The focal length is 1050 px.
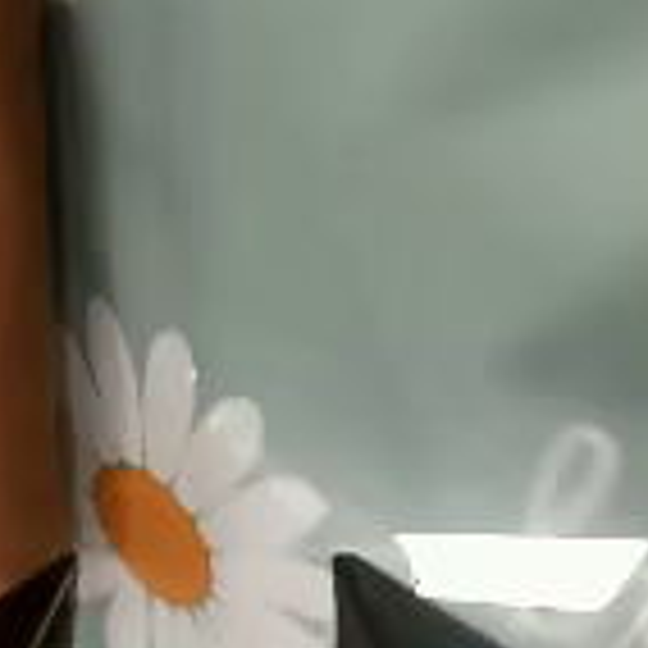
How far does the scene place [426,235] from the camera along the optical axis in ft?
0.540

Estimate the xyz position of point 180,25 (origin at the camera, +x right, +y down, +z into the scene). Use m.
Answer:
(-0.024, -0.050, 0.177)

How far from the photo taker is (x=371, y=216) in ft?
0.556

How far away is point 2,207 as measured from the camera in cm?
20.5

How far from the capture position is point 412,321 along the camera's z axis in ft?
0.569

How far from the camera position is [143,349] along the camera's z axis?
0.223 meters

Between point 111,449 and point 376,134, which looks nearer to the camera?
point 376,134

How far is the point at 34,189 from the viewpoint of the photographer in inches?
8.26

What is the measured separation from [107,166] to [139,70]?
24mm

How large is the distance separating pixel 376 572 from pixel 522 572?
0.97 inches

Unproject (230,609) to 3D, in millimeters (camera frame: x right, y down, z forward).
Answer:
(-22, 67, 243)

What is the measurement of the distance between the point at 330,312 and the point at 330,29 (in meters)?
0.048

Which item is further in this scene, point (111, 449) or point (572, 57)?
point (111, 449)

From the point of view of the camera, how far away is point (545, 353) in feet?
0.528

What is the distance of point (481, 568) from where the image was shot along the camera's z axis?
18.8 cm

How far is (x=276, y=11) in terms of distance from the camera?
164mm

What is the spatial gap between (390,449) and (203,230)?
53 millimetres

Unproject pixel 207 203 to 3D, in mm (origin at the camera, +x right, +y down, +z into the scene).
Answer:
(-21, -22, 191)

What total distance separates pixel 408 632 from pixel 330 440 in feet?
0.162

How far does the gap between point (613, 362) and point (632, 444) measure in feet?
0.044
